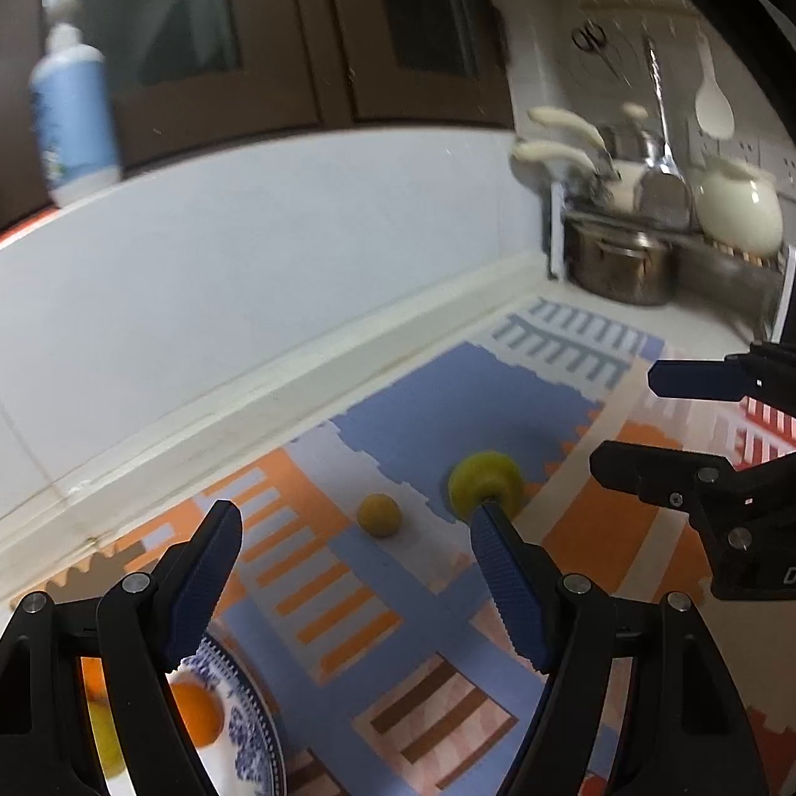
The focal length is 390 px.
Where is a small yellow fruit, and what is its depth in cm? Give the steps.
Location: (379, 516)
Endpoints: (362, 501), (398, 530)
Span in the image = √((398 - 362)² + (530 - 501)²) = 46 px
Real span ≈ 3.0 cm
Depth = focal length · real span / span in the image = 390 · 3.0 / 46 = 25.4 cm
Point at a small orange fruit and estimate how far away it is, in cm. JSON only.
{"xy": [201, 712], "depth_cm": 14.1}
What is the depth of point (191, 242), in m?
0.247
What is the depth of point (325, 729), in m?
0.144
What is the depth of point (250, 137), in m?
0.291
